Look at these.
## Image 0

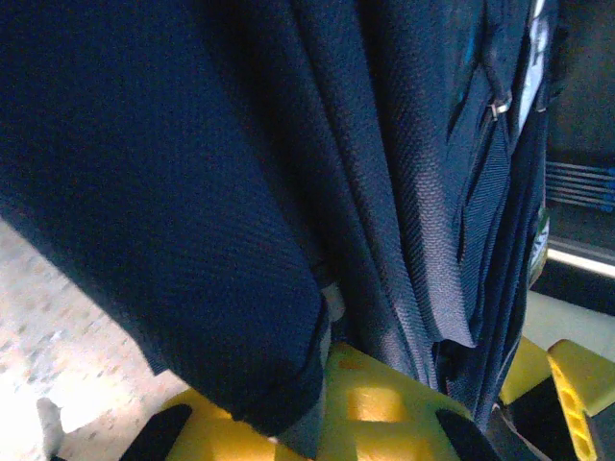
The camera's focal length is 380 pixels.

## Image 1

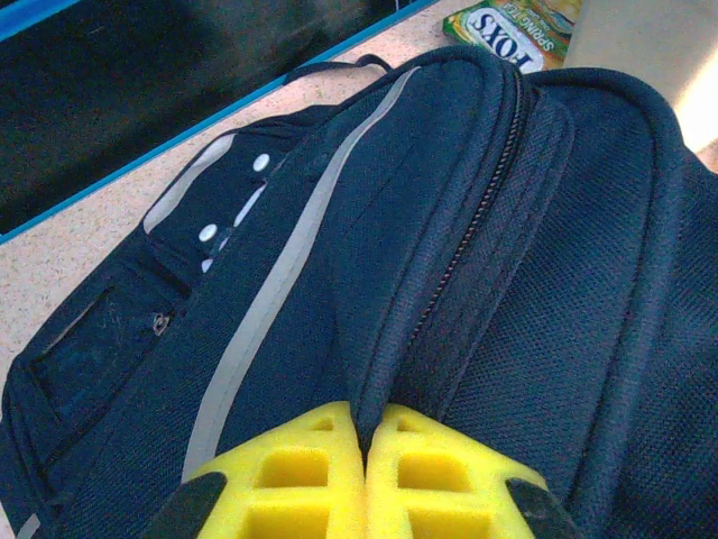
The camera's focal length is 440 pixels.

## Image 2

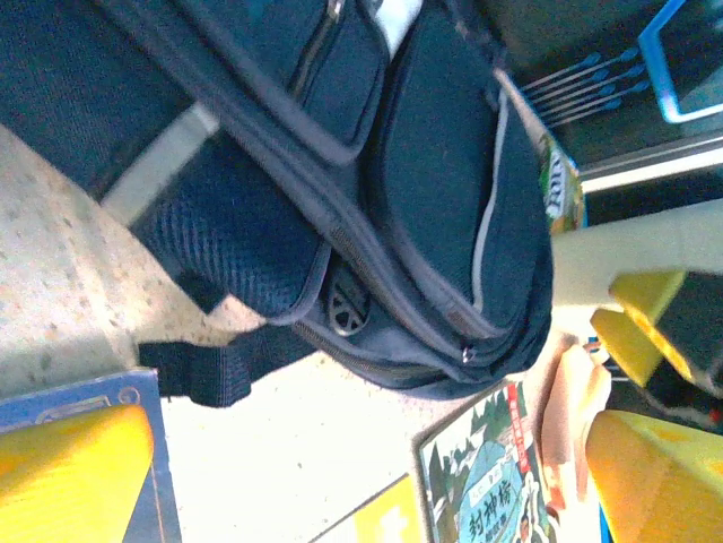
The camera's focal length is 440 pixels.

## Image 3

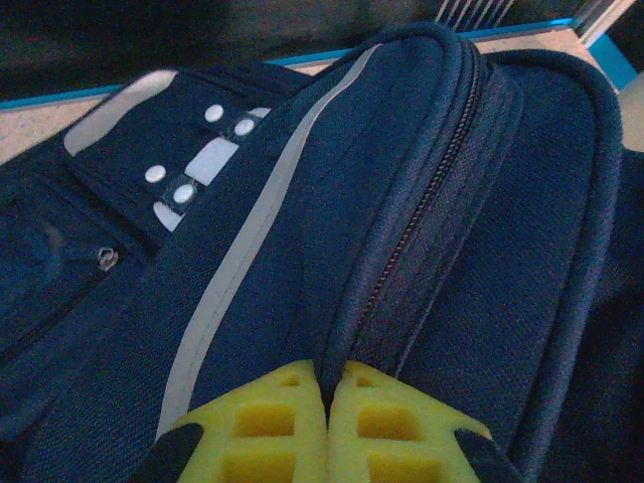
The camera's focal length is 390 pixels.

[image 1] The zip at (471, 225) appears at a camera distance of 9.1 centimeters.
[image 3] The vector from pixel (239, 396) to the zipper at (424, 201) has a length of 5.5 centimeters.
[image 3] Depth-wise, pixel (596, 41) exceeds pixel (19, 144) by 23.6 centimeters.
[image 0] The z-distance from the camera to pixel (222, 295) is 6.0 centimeters.
